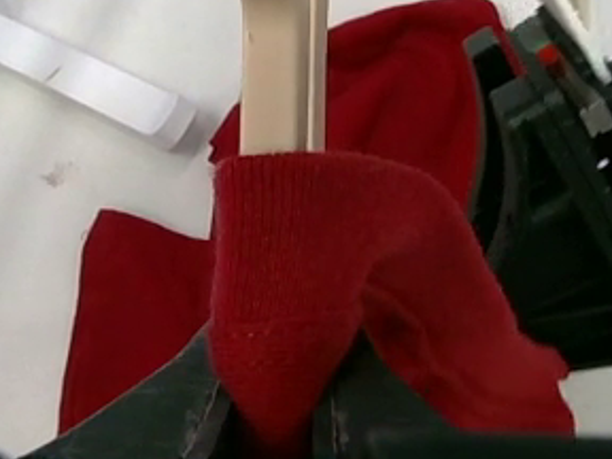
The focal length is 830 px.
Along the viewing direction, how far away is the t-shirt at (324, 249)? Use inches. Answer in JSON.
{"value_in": 3.9}
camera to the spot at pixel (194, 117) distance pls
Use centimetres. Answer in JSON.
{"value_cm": 49.5}
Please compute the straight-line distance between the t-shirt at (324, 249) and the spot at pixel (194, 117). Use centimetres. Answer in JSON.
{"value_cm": 40.8}
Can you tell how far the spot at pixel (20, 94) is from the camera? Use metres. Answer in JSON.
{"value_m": 0.526}
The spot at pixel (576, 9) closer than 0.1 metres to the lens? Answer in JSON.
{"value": false}
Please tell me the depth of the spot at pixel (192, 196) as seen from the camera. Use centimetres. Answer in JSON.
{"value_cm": 48.1}
